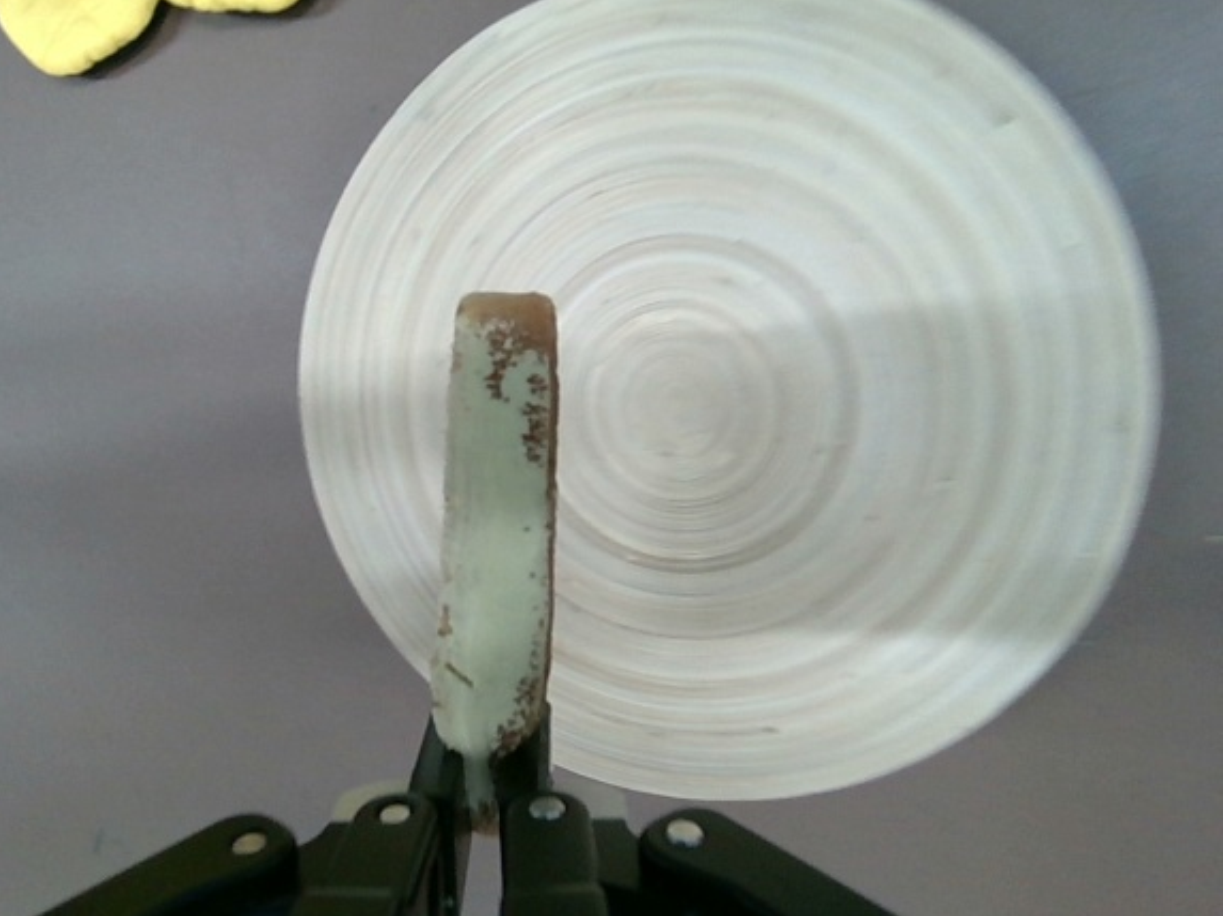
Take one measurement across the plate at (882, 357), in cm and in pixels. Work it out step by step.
Real size ≈ 29.6 cm
Opposite edges: (375, 143), (1095, 610)
Size in the image = sqrt((1095 - 375)^2 + (610 - 143)^2) = 858 px
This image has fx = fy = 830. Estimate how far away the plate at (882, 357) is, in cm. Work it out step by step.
Depth = focal length * real size / size in the image = 830 * 29.6 / 858 = 28.6 cm
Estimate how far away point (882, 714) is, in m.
0.299
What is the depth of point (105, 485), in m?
0.430
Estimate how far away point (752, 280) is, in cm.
30.6
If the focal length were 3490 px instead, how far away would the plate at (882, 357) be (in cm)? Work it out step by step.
Depth = focal length * real size / size in the image = 3490 * 29.6 / 858 = 120.4 cm
